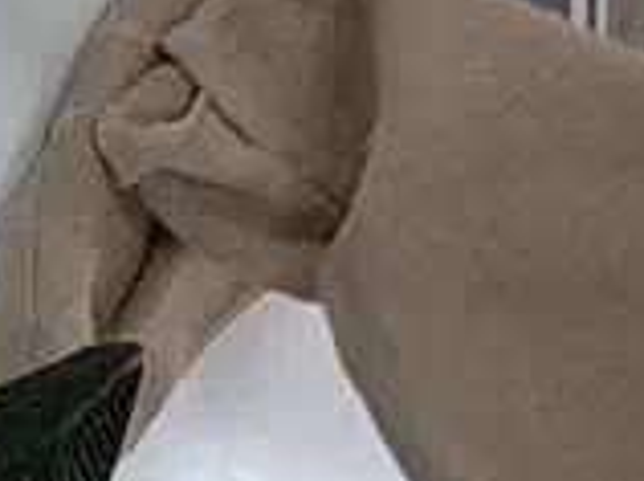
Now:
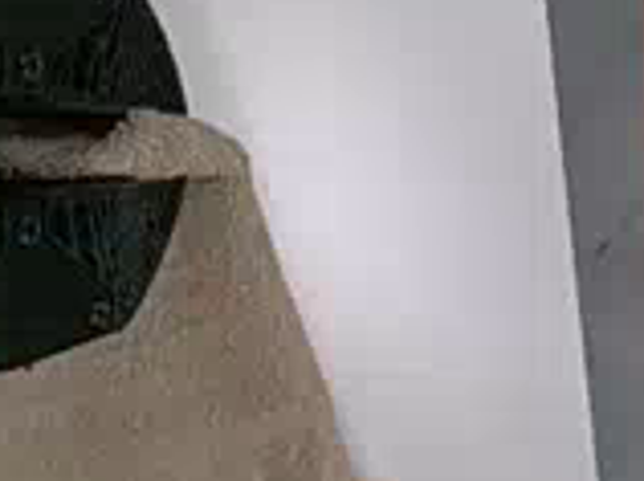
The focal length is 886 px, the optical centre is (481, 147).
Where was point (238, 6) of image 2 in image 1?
out of view
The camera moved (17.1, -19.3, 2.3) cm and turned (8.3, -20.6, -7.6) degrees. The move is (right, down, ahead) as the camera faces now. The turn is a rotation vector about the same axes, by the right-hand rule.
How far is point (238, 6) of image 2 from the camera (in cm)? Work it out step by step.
Same point in image 1: out of view, so can't triangulate
Depth ~ 34.2 cm
